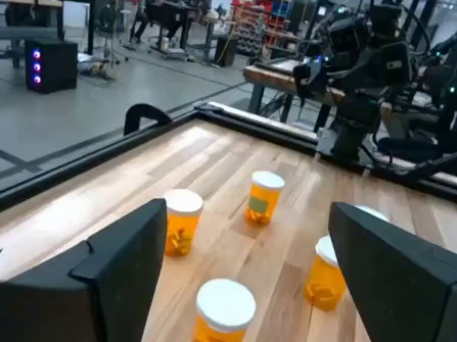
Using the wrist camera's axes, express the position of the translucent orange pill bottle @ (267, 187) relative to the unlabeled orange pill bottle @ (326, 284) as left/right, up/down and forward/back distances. 4.7 cm left, then 9.1 cm up, then 9.9 cm forward.
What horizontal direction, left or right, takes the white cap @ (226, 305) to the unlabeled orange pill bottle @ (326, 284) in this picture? Right.
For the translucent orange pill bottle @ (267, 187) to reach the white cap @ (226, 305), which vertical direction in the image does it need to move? Down.
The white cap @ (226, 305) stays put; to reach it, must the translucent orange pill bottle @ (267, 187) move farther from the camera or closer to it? Closer.
